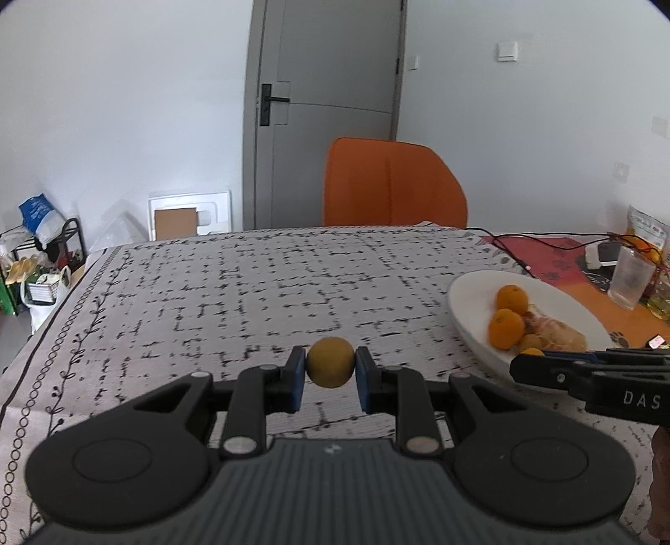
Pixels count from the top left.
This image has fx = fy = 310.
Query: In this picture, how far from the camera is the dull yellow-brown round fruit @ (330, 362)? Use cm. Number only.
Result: 13.2
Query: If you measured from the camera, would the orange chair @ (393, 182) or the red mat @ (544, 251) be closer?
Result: red mat
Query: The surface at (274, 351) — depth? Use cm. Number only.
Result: 26.1
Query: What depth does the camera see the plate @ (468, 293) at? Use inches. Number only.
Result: 12.7
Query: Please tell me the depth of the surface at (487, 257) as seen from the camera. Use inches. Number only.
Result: 19.2
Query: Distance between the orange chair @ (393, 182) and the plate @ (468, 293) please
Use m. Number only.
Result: 0.604
